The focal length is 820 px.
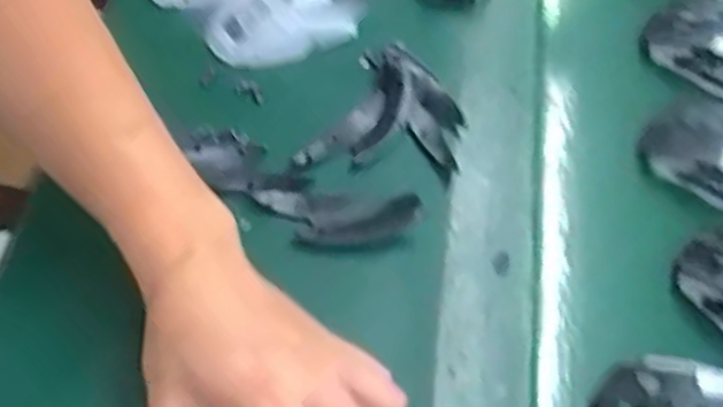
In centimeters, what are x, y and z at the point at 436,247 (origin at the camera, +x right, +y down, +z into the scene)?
(4.1, 2.5, 47.5)

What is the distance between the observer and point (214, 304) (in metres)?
0.38

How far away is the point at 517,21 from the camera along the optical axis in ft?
2.06

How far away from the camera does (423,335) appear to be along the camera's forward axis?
0.45 metres

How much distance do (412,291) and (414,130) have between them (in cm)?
11.7

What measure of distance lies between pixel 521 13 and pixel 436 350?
0.988 ft

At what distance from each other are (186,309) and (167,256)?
0.03 m

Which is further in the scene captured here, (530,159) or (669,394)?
(530,159)

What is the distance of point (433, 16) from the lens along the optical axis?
0.59 metres

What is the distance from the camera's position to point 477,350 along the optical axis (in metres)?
0.45

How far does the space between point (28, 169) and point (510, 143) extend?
437mm

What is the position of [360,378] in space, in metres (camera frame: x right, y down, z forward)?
(-0.001, 0.082, 0.384)

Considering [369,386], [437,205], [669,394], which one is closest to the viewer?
[369,386]

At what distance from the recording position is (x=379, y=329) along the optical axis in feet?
1.48

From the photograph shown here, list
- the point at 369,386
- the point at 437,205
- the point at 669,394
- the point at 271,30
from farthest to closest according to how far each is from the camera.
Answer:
the point at 271,30 > the point at 437,205 > the point at 669,394 > the point at 369,386

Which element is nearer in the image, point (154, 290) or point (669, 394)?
point (154, 290)

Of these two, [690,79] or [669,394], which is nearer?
[669,394]

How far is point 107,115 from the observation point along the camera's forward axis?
1.286ft

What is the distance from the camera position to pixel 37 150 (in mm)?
411

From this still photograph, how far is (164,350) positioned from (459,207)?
20.8 cm

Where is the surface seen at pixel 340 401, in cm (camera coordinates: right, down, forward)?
(-1.0, 9.1, 37.2)

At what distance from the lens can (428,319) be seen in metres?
0.46

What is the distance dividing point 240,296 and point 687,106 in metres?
0.34
